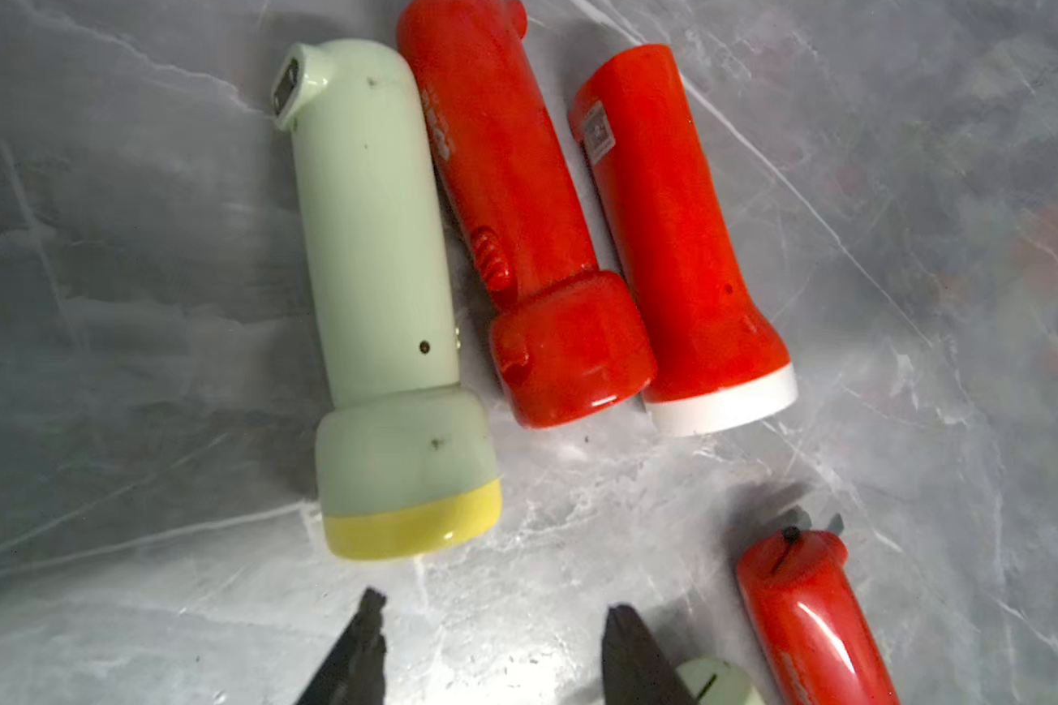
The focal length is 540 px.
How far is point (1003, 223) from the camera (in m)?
0.312
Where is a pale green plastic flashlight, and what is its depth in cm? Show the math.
Pixel: (402, 445)
Endpoints: (341, 40), (418, 552)
Apparent size = √((418 - 341)² + (552 - 40)²) = 518 px
Real size ≈ 11.6 cm
Distance from the camera = focal length · real size / apparent size = 540 · 11.6 / 518 = 12.1 cm
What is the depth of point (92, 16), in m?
0.144
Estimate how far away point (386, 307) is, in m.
0.131
